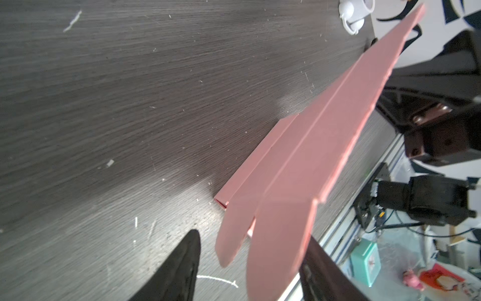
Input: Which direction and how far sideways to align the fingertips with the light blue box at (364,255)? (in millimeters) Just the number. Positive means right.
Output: 242
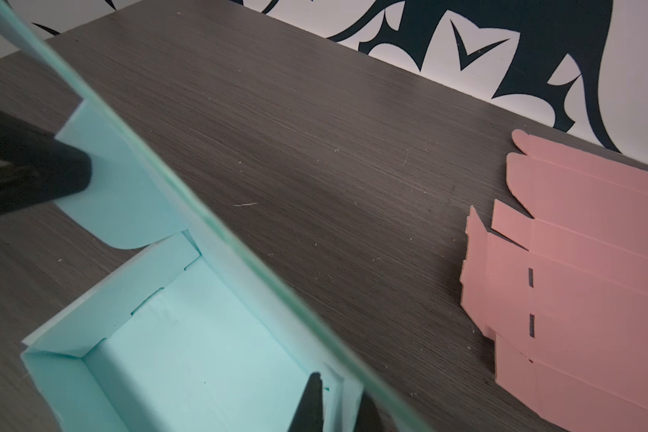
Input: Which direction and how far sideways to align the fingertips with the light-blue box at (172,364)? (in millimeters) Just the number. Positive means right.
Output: -115
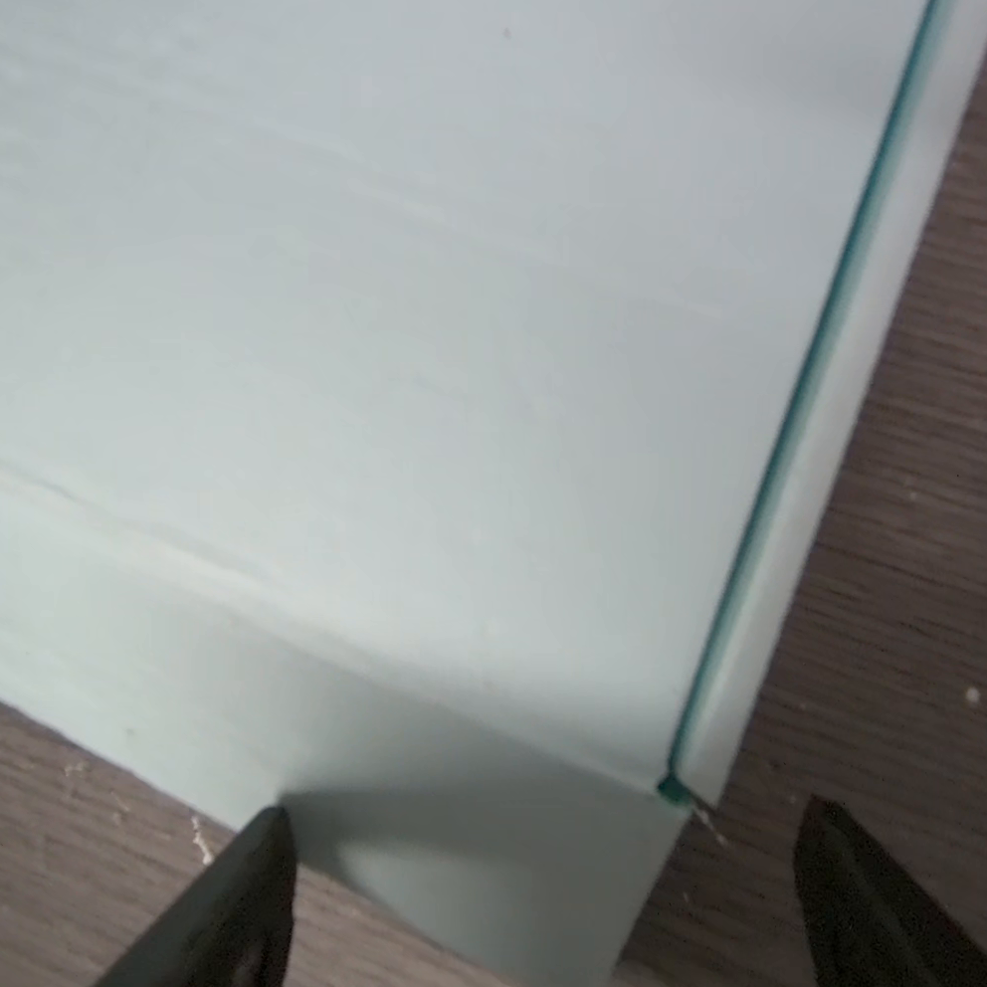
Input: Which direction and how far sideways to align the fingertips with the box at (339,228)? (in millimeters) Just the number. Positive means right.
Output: -26
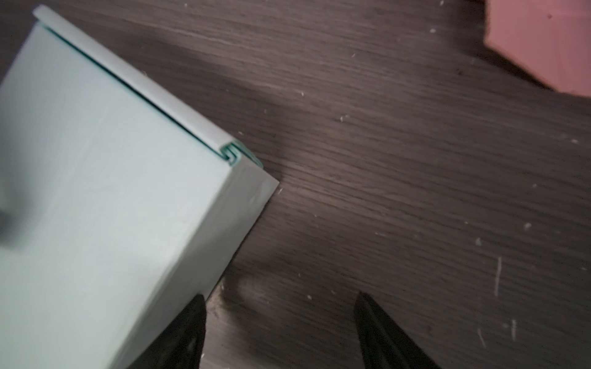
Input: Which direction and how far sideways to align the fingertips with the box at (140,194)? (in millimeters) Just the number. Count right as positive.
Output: -48
